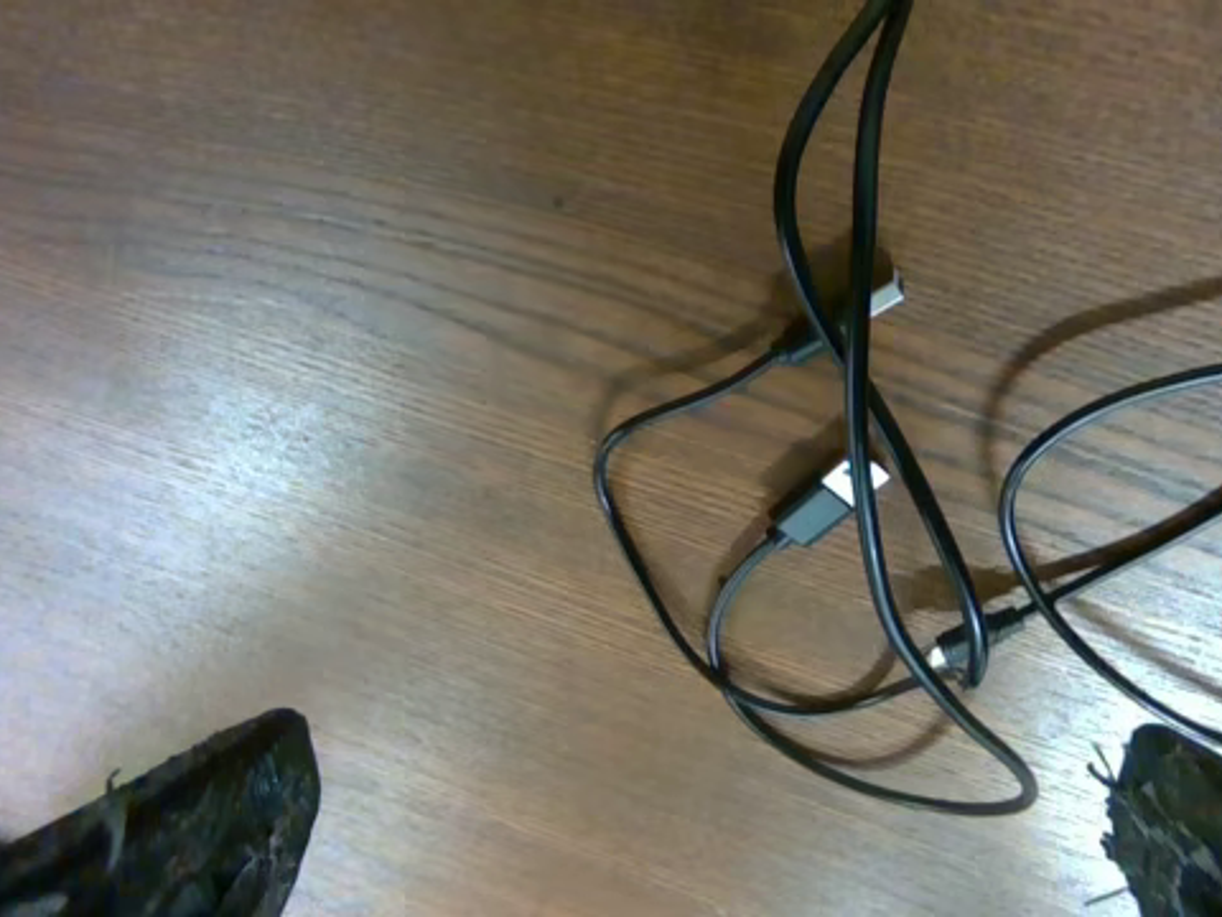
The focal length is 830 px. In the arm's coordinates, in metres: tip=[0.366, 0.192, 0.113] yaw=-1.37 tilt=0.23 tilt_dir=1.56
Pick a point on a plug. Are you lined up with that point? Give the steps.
Plug: at (818, 508)
Where the gripper would land: (837, 421)
Offset right in the picture ≈ -0.003 m
Offset up in the picture ≈ -0.021 m
Picture right, in the arm's axes = (cos(yaw), sin(yaw)) = (cos(-1.37), sin(-1.37)) = (0.199, -0.980)
Picture up, in the arm's axes = (-sin(yaw), cos(yaw)) = (0.980, 0.199)
Move = offset right × picture right + offset up × picture up = -0.003 × (0.199, -0.980) + (-0.021) × (0.980, 0.199) = (-0.021, -0.001) m
Goal = tip + move = (0.366, 0.192) + (-0.021, -0.001) = (0.345, 0.191) m
Distance to move = √((-0.021)² + (-0.001)²) = 0.021 m
Lined up (within 0.02 m)? 0.021 ≥ 0.02, so no
